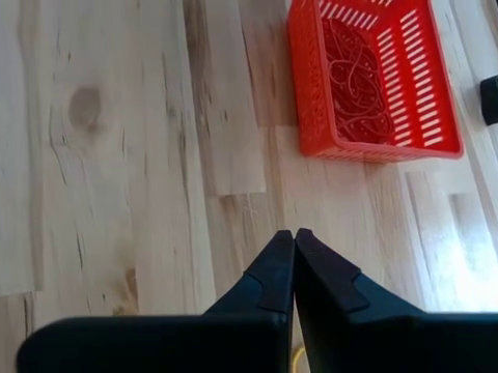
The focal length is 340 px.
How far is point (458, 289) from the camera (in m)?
0.281
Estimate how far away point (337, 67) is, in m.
0.274
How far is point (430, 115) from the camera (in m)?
0.259
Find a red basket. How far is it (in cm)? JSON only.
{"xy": [393, 22], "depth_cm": 29.0}
